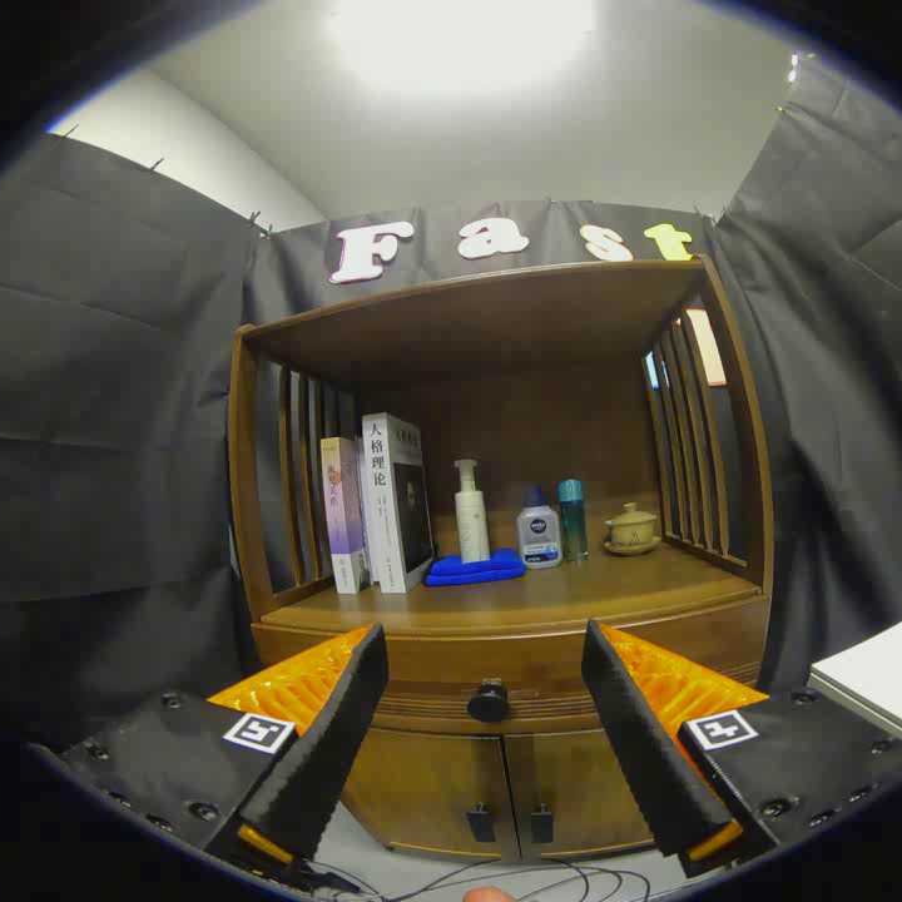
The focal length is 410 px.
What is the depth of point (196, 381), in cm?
87.0
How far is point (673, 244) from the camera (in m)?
1.174
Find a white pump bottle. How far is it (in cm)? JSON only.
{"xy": [466, 499], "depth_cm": 60.7}
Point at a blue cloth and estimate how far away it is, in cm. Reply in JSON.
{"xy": [450, 571], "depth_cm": 52.5}
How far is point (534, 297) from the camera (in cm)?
42.6
